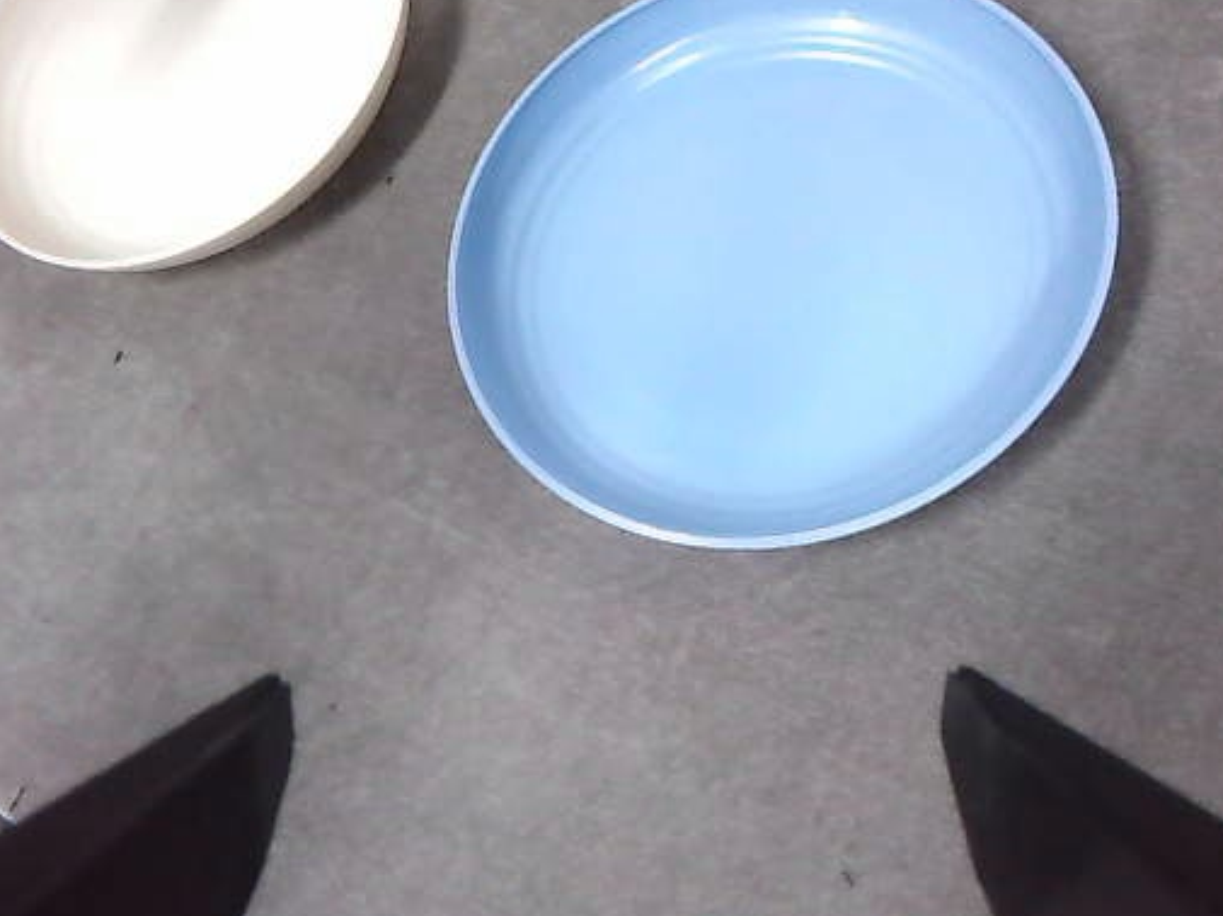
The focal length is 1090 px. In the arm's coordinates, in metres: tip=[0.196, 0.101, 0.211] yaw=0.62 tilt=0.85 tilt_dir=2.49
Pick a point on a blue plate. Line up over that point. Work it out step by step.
Blue plate: pixel (783, 241)
Spot straight below the gripper: (843, 846)
Offset right in the image ≈ -0.002 m
Offset up in the image ≈ 0.181 m
Image right, in the arm's axes = (cos(yaw), sin(yaw)) = (cos(0.62), sin(0.62)) = (0.814, 0.581)
Image up, in the arm's axes = (-sin(yaw), cos(yaw)) = (-0.581, 0.814)
Move = offset right × image right + offset up × image up = -0.002 × (0.814, 0.581) + 0.181 × (-0.581, 0.814) = (-0.107, 0.146) m
Target = tip + move = (0.196, 0.101) + (-0.107, 0.146) = (0.089, 0.247) m
Distance to move = √((-0.107)² + 0.146²) = 0.181 m
Lined up before moving (within 0.02 m)? 0.181 ≥ 0.02, so no
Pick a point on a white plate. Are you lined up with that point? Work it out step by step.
White plate: pixel (187, 59)
Spot straight below the gripper: (843, 846)
Offset right in the image ≈ -0.237 m
Offset up in the image ≈ 0.305 m
Image right, in the arm's axes = (cos(yaw), sin(yaw)) = (cos(0.62), sin(0.62)) = (0.814, 0.581)
Image up, in the arm's axes = (-sin(yaw), cos(yaw)) = (-0.581, 0.814)
Move = offset right × image right + offset up × image up = -0.237 × (0.814, 0.581) + 0.305 × (-0.581, 0.814) = (-0.370, 0.111) m
Target = tip + move = (0.196, 0.101) + (-0.370, 0.111) = (-0.174, 0.212) m
Distance to move = √((-0.370)² + 0.111²) = 0.386 m
Lined up (within 0.02 m)? 0.386 ≥ 0.02, so no
